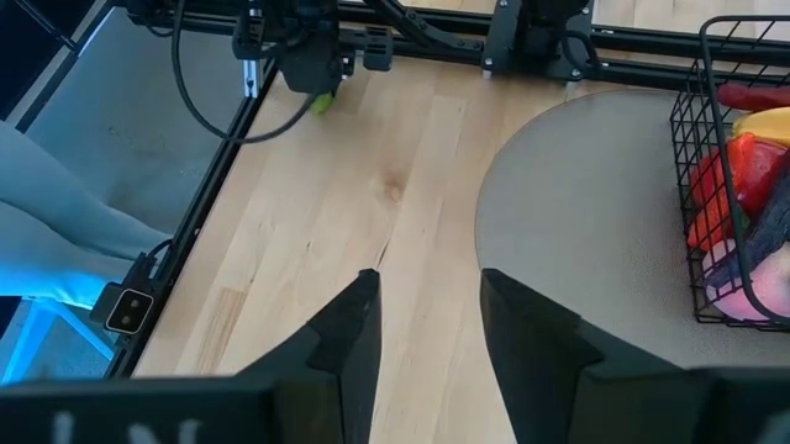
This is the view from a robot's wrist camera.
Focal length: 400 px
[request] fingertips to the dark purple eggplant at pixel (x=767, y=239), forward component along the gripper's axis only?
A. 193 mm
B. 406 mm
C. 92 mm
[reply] A.
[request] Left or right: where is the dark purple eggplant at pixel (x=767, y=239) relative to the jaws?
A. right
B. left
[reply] A.
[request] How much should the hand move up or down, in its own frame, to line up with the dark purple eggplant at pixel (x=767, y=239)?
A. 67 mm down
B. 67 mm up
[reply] A.
